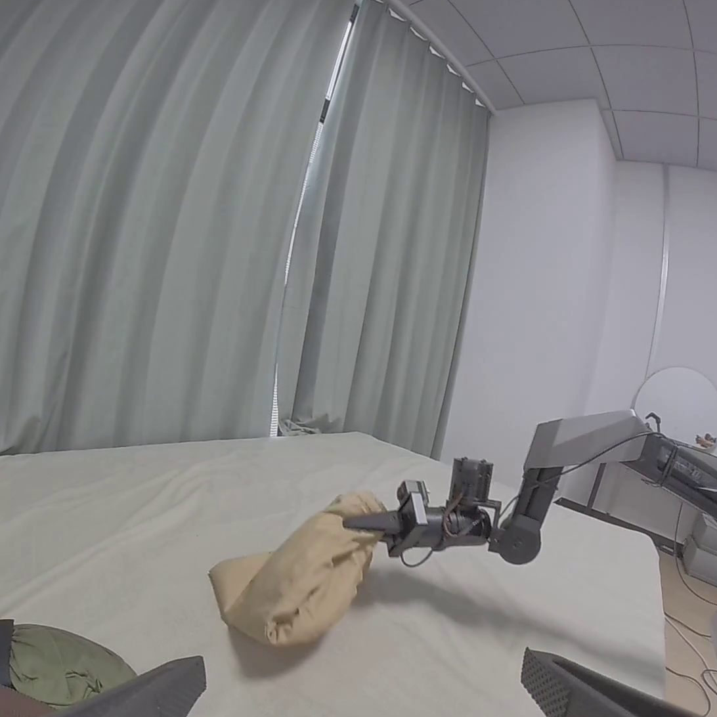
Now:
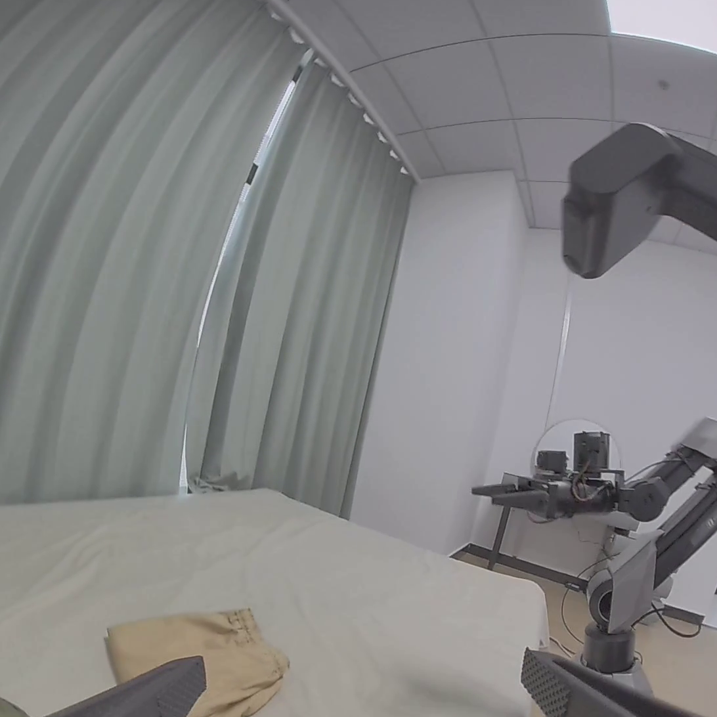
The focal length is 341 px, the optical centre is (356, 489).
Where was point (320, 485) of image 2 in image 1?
[412, 429]
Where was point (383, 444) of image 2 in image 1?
[475, 389]
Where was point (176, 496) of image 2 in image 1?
[269, 437]
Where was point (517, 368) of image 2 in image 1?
[614, 309]
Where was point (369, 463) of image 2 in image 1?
[460, 409]
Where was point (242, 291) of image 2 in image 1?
[328, 226]
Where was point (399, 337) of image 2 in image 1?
[489, 275]
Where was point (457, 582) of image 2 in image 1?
[571, 528]
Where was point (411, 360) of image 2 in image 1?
[503, 300]
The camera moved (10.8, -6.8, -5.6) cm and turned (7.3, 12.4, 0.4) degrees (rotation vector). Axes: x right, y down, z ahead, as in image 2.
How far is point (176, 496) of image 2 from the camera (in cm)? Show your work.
Match in image 1: (269, 437)
Lens distortion: too large to triangulate
Depth ≈ 139.5 cm
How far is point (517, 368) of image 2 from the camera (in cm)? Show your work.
Match in image 1: (614, 309)
Lens distortion: too large to triangulate
Depth ≈ 253.3 cm
